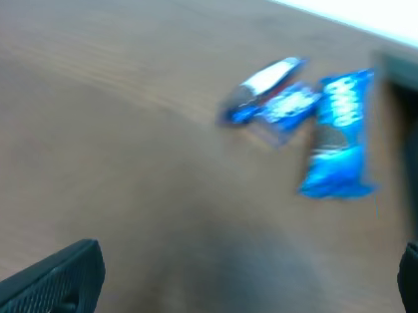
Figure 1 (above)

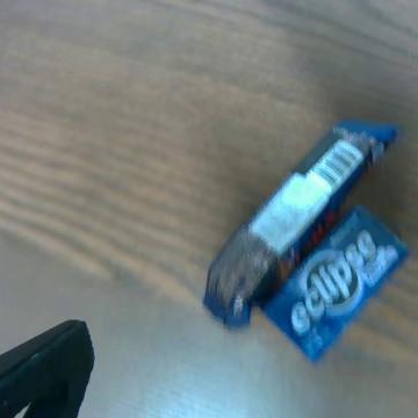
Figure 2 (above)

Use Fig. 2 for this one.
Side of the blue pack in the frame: right.
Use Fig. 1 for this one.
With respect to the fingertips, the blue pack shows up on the right side of the frame.
